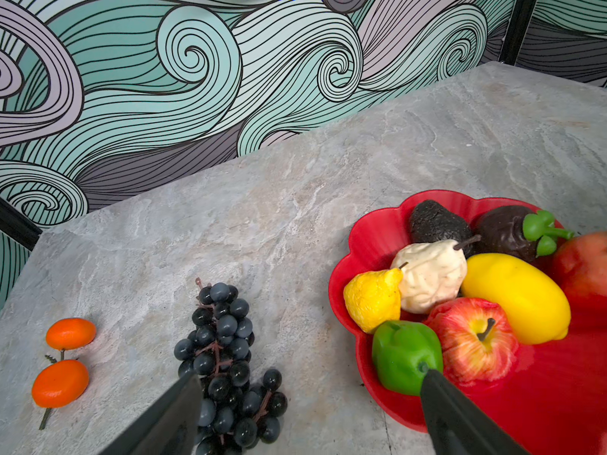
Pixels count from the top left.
[request] Let me check the distance from the table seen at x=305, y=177 to the green lime seen at x=404, y=355.
[reply] I get 354 mm.
[request] narrower than 20 mm, the green lime?
[reply] no
[request] I'm trying to figure out if the green lime or the table is closer to the camera. Which?
[reply] The green lime.
